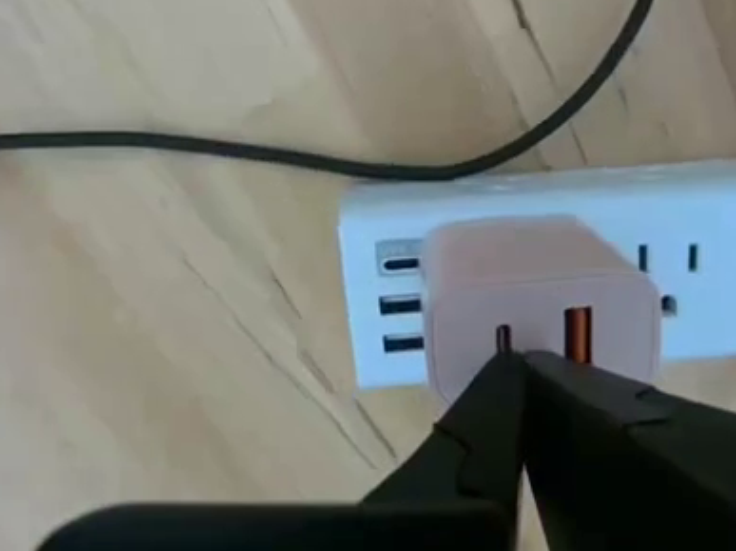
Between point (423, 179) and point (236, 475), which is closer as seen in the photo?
point (423, 179)

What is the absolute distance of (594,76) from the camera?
0.519 ft

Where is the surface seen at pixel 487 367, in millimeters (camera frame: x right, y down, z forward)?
(19, 14, 94)

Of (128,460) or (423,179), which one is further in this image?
(128,460)

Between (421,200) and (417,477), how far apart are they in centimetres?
8.8

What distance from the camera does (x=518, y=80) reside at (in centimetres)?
16.5

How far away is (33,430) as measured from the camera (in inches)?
8.07

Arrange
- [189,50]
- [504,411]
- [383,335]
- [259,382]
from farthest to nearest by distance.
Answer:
[259,382]
[189,50]
[383,335]
[504,411]

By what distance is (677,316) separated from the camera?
138 mm

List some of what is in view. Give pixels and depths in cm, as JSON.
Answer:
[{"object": "white power strip", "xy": [725, 272], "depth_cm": 13.6}, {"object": "pale pink charger block", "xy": [533, 293], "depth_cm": 10.2}]

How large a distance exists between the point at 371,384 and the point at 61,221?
102 mm

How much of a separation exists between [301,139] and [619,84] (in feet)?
0.293

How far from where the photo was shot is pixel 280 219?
180mm

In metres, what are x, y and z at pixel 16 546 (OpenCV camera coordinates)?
(-0.113, 0.088, 0.218)

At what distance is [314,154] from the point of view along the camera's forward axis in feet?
0.567

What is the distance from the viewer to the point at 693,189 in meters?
0.133

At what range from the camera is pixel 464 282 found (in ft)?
0.342
